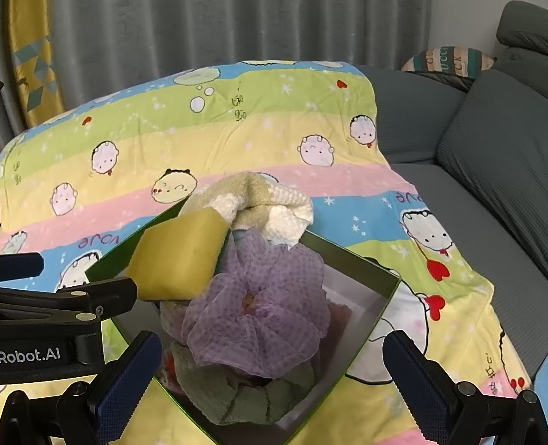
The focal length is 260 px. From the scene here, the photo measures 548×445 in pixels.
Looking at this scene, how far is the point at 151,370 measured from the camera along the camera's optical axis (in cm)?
8.6

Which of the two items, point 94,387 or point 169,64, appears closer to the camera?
point 94,387

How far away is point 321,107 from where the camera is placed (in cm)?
51.9

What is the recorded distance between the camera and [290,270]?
183 millimetres

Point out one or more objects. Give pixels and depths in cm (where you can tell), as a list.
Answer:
- grey sofa (511,168)
- grey-green towel (241,395): 14.2 cm
- lilac mesh bath puff (258,309)

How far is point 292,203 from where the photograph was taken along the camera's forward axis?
288 mm

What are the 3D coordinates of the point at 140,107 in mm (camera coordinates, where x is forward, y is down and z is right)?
(470, -251, -275)

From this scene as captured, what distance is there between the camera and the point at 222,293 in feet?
0.501

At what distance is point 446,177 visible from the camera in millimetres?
568

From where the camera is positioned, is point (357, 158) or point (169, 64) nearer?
point (357, 158)

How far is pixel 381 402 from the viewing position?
191 millimetres

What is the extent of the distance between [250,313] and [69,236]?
44.5 centimetres

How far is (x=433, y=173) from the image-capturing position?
58.3 centimetres

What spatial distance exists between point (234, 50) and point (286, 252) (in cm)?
86.3

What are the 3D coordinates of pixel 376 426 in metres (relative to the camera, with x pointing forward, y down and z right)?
(0.171, 0.179, 0.094)

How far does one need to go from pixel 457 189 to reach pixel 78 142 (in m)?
0.869

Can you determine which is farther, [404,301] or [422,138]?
[422,138]

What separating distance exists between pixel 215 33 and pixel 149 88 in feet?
1.354
